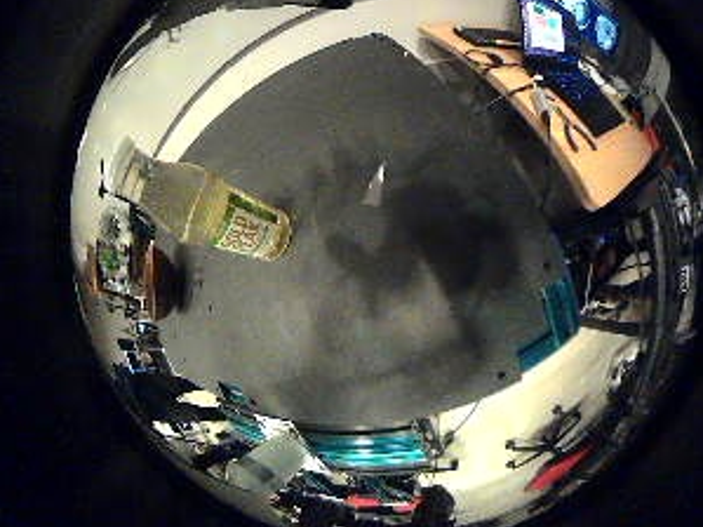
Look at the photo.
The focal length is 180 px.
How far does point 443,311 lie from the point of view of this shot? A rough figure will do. 17 centimeters
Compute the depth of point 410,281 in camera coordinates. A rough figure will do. 19 centimeters
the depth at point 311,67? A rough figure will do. 33 centimeters
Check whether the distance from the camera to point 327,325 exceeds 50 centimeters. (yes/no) No
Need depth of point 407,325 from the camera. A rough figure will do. 18 centimeters
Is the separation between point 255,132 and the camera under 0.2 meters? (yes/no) No
